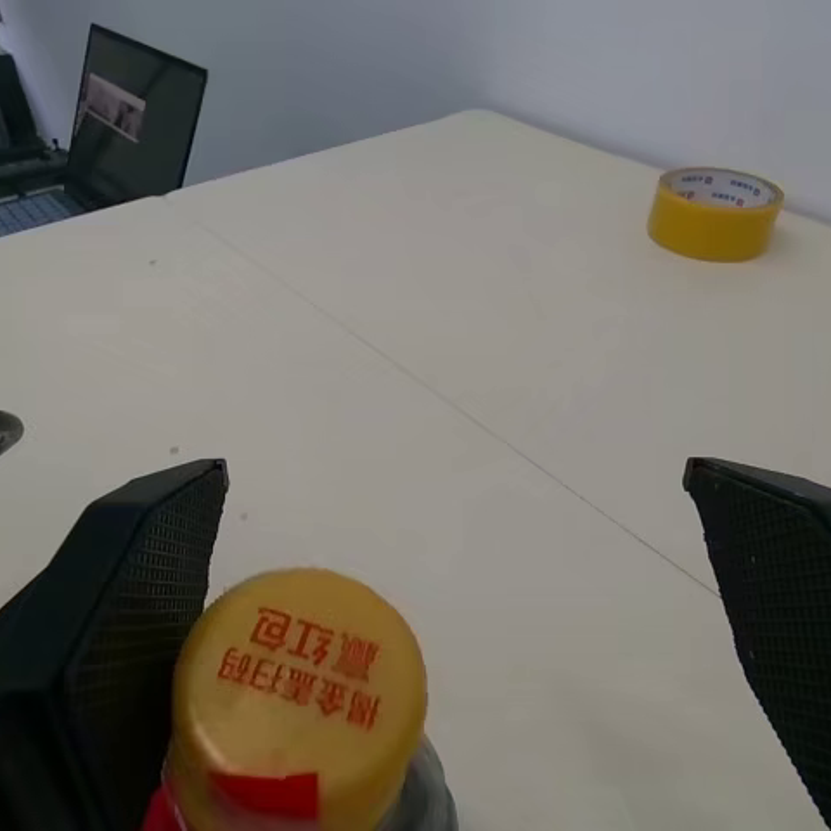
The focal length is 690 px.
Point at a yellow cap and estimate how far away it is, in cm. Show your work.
Position in the image: (302, 676)
Opposite edges: (173, 700), (425, 700)
Apparent size = 425 - 173 = 252 px
True size ≈ 2.7 cm
Distance = focal length × true size / apparent size = 690 × 2.7 / 252 = 7.4 cm
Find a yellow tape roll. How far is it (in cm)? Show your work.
Position in the image: (714, 215)
Opposite edges: (654, 199), (772, 228)
Apparent size = √((772 - 654)² + (228 - 199)²) = 122 px
True size ≈ 8.2 cm
Distance = focal length × true size / apparent size = 690 × 8.2 / 122 = 46.4 cm
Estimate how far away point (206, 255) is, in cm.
50.5
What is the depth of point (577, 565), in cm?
28.4
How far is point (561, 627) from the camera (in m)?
0.26
